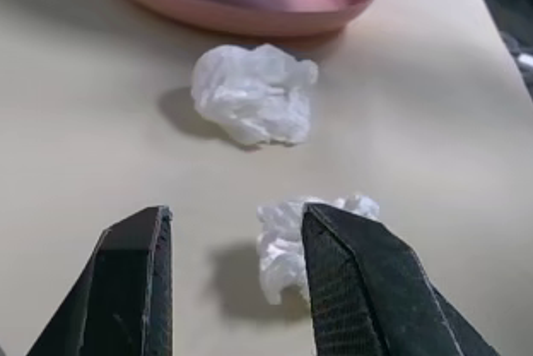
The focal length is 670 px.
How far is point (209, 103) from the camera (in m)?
0.312
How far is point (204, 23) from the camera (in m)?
0.398
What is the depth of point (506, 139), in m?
0.351
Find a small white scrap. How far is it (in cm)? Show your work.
Pixel: (251, 91)
Endpoints: (192, 94), (308, 94)
Size in pixels = 308 - 192 = 116 px
Physical size: about 5.7 cm
Depth = focal length * physical size / size in pixels = 670 * 5.7 / 116 = 32.9 cm
